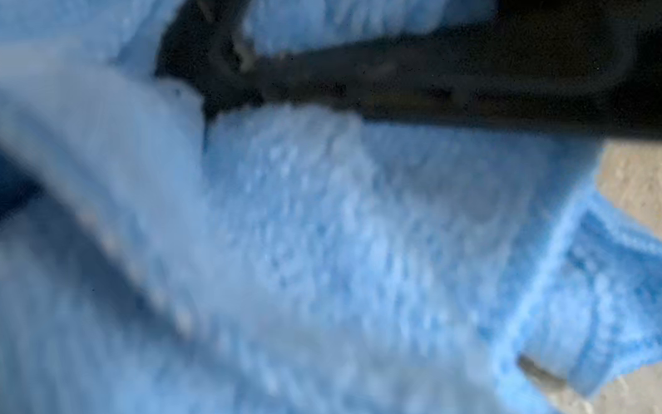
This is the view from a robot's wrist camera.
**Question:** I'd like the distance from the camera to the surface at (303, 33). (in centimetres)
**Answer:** I'd estimate 7.7 cm.

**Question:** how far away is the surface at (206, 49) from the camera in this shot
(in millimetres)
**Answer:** Maybe 77 mm.

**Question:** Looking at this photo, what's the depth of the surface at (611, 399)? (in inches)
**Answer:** That's 5.1 in.

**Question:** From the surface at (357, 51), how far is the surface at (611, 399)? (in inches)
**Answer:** About 3.8 in.

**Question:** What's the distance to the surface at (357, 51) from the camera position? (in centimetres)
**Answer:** It's roughly 7.6 cm from the lens.

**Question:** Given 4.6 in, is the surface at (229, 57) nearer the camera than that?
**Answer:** yes

